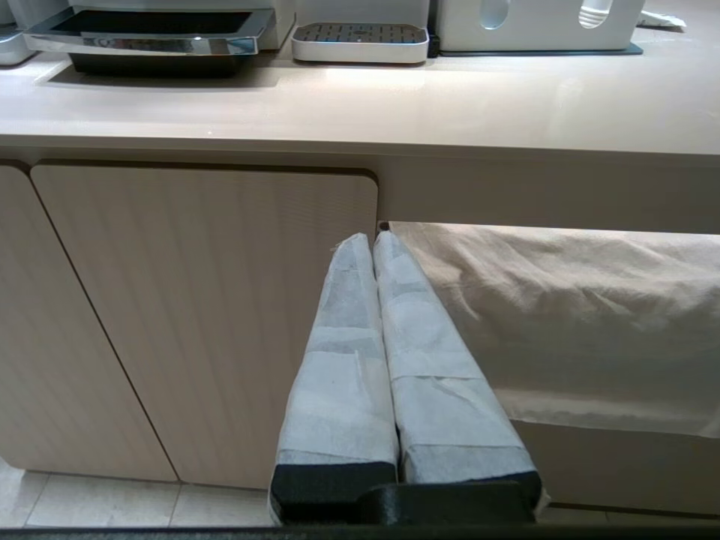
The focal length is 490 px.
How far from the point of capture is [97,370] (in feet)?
2.613

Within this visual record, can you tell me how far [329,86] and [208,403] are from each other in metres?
0.573

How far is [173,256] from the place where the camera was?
61.1 cm

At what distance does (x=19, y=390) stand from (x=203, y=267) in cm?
54.7

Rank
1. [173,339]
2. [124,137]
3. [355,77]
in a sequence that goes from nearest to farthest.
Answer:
[124,137], [355,77], [173,339]

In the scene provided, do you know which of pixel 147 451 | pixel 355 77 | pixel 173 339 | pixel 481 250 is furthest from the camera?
pixel 147 451

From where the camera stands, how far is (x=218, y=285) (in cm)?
64.1

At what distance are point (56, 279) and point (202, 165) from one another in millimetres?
305

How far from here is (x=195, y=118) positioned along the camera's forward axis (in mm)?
535

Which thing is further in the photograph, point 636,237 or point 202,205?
point 636,237

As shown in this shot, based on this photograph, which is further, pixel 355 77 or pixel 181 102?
pixel 355 77

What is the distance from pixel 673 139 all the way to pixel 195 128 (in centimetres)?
50.5

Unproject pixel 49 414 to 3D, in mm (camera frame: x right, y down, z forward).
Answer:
(-615, 286, 914)

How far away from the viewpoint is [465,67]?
26.46 inches

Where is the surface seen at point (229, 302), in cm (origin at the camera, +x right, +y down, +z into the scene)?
(-18.1, 4.5, 66.3)

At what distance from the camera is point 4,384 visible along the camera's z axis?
84.9 centimetres

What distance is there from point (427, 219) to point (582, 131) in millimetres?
186

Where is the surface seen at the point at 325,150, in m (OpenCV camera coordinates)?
(-0.036, -0.125, 0.508)

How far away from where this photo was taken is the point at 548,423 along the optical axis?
840mm

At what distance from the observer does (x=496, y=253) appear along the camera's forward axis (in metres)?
0.838

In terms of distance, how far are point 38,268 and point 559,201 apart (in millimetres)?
668

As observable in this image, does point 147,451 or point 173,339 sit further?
point 147,451

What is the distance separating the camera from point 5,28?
0.673 metres
